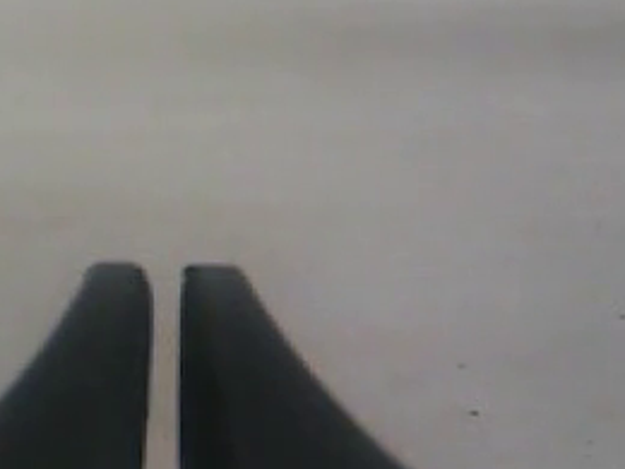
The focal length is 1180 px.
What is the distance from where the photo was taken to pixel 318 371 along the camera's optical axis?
36.7 centimetres

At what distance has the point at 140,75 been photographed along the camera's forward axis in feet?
1.610

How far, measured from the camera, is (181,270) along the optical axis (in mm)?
111

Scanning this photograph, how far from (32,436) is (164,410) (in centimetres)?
2.3

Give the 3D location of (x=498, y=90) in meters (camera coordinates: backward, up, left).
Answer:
(-0.482, 0.058, -0.074)

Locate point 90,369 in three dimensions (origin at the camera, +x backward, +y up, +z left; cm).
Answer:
(-9.0, -1.0, 1.7)

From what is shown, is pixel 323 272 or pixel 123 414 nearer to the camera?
pixel 123 414

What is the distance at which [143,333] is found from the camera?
0.097 meters

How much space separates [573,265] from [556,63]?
0.123 metres

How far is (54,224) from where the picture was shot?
16.33 inches

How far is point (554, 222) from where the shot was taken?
41.9 cm

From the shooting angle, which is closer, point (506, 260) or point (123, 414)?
point (123, 414)

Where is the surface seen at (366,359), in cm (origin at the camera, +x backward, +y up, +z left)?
(-37.1, -3.7, -1.6)

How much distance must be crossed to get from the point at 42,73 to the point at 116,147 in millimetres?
68

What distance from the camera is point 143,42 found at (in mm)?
511

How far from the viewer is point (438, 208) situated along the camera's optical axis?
0.425 m

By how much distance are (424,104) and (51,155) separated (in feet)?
0.486

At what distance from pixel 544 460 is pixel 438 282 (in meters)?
0.073

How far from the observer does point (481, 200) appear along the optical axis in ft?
1.405

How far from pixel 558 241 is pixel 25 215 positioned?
18.5cm
